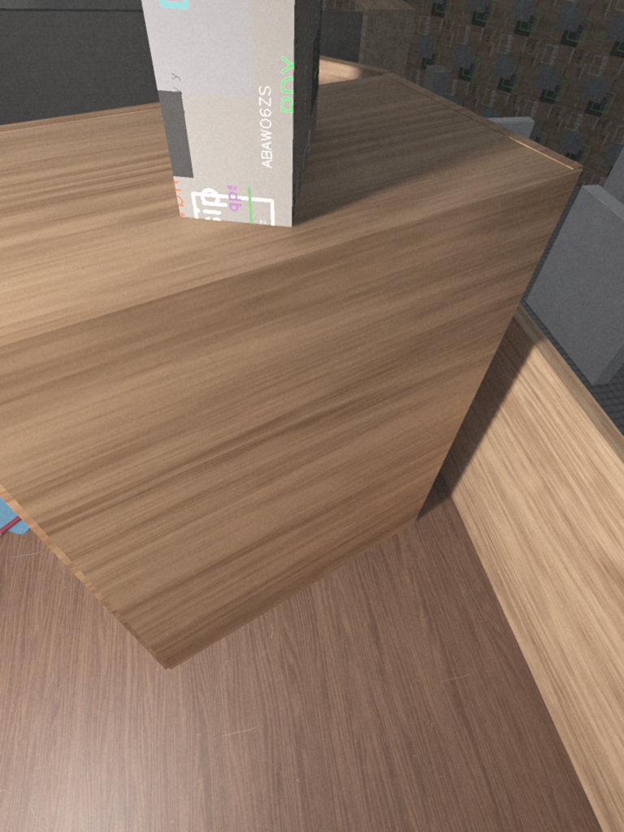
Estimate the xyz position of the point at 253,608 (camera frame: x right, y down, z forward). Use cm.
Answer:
(-7.6, 25.0, 60.5)

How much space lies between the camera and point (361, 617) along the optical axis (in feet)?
2.127

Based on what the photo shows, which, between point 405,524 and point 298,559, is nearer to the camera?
point 298,559

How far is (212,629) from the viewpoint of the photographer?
1.886ft

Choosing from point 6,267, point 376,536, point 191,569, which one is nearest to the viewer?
point 6,267

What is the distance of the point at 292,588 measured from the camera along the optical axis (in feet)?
2.084

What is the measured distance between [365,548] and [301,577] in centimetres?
11.6

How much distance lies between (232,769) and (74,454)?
0.479m

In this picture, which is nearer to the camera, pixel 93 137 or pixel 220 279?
pixel 220 279

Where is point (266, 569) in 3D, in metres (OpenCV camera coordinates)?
(-0.051, 0.176, 0.533)

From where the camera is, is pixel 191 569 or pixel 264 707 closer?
pixel 191 569

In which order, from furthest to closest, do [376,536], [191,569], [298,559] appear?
1. [376,536]
2. [298,559]
3. [191,569]

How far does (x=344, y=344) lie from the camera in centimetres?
31.5

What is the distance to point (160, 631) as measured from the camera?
49.1cm

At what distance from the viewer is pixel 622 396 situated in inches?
76.76

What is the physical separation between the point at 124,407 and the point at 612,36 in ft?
12.009

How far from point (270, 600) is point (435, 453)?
0.289m

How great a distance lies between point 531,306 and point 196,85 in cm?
239.9

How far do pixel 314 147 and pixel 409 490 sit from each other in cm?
42.2

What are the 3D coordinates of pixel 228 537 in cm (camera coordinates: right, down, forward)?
(-7.5, 11.0, 42.3)

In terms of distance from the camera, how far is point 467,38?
3058 mm

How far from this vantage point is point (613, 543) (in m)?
0.444

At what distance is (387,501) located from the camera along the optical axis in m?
0.597
